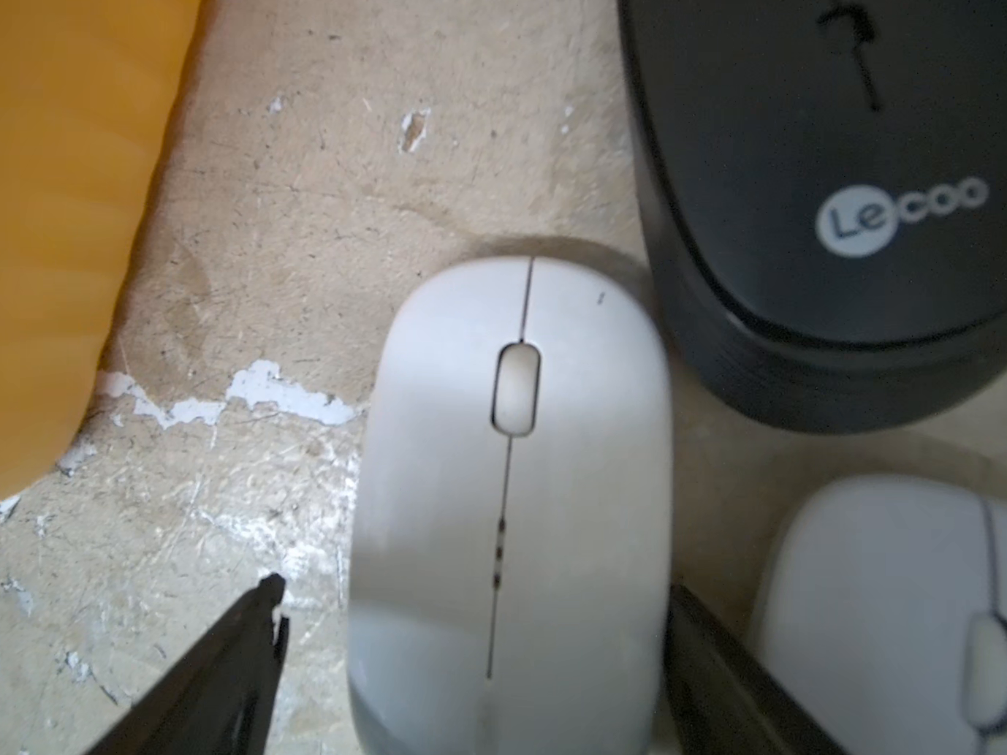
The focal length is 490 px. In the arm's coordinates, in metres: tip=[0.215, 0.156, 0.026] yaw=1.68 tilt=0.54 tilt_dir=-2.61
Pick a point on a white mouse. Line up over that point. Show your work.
White mouse: pixel (510, 466)
Where the gripper would land: (462, 615)
Offset right in the picture ≈ 0.010 m
Offset up in the picture ≈ 0.030 m
Picture right, in the arm's axes = (cos(yaw), sin(yaw)) = (cos(1.68), sin(1.68)) = (-0.109, 0.994)
Picture up, in the arm's axes = (-sin(yaw), cos(yaw)) = (-0.994, -0.109)
Move = offset right × picture right + offset up × picture up = 0.010 × (-0.109, 0.994) + 0.030 × (-0.994, -0.109) = (-0.031, 0.007) m
Target = tip + move = (0.215, 0.156) + (-0.031, 0.007) = (0.184, 0.163) m
Length of the move = √((-0.031)² + 0.007²) = 0.032 m
Lined up before moving (within 0.02 m)? 0.032 ≥ 0.02, so no
